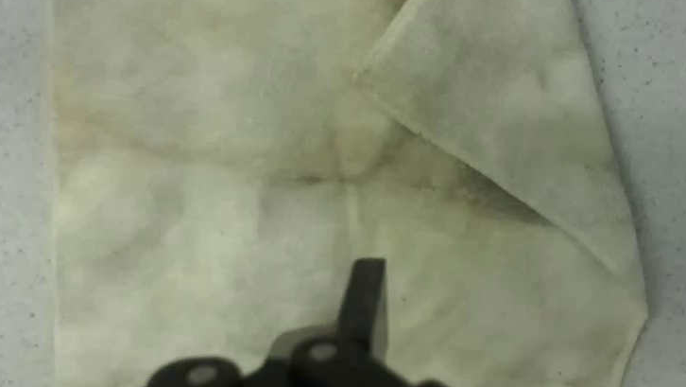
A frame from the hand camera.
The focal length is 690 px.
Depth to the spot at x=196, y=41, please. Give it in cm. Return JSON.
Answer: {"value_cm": 29.3}
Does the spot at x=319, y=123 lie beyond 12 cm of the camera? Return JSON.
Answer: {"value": true}
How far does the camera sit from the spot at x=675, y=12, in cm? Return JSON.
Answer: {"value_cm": 27.9}
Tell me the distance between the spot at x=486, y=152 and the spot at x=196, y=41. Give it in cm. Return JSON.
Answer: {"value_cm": 13.0}
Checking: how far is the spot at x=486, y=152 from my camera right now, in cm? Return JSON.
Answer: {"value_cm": 30.1}
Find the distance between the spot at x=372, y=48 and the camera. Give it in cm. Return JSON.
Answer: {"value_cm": 28.8}
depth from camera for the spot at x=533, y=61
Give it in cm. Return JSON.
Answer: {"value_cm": 27.9}
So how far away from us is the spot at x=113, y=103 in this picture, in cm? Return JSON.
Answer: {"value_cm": 30.7}
